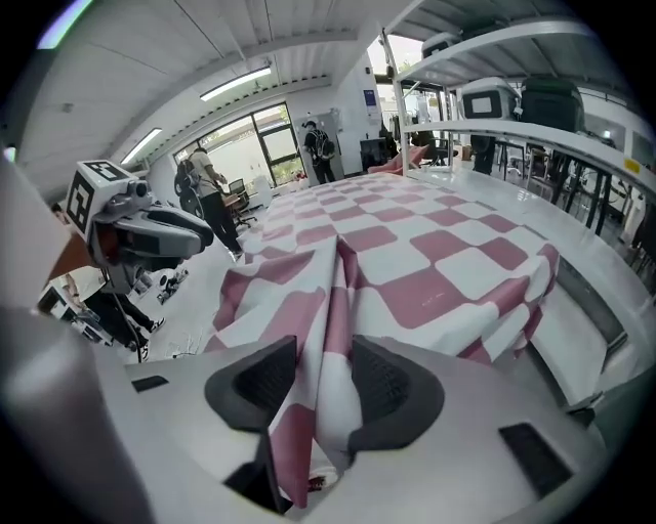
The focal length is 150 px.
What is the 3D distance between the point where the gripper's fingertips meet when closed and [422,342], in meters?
0.10

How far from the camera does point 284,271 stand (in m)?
0.21

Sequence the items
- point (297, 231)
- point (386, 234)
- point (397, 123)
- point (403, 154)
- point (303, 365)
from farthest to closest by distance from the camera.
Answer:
point (397, 123) → point (403, 154) → point (297, 231) → point (386, 234) → point (303, 365)

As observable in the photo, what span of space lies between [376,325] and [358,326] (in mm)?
18

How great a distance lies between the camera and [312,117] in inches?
108.74

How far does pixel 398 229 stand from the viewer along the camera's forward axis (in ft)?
0.88

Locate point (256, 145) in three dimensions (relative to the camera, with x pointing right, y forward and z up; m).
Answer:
(-1.819, 3.282, 2.921)

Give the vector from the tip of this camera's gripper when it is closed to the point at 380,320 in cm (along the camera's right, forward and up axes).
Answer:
(6.1, 3.8, -1.0)

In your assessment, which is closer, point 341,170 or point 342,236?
point 342,236

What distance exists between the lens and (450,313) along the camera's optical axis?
12.7 centimetres

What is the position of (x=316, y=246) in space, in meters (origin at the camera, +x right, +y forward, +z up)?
(-0.020, 0.280, 0.022)

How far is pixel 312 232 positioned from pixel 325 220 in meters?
0.06

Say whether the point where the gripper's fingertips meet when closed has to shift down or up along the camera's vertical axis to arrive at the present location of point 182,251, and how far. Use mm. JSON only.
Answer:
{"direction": "up", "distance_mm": 60}

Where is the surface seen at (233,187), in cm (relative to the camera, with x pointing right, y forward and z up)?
(-244.0, 345.9, 183.7)

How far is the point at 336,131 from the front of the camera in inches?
119.79

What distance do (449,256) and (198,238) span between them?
1.036 ft

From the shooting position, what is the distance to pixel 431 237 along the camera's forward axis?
0.23 m

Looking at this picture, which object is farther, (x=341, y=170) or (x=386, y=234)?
(x=341, y=170)

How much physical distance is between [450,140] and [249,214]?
4.15 meters

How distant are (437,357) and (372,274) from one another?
0.14 m

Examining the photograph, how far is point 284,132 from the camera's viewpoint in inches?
129.09

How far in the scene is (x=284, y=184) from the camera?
393.5 cm

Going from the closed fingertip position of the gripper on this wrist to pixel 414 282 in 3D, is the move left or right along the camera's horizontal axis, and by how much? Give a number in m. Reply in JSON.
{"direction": "right", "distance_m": 0.112}

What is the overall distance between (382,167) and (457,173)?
1190mm

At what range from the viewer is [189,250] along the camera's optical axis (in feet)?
0.44

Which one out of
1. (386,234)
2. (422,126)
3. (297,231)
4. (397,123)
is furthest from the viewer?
(397,123)
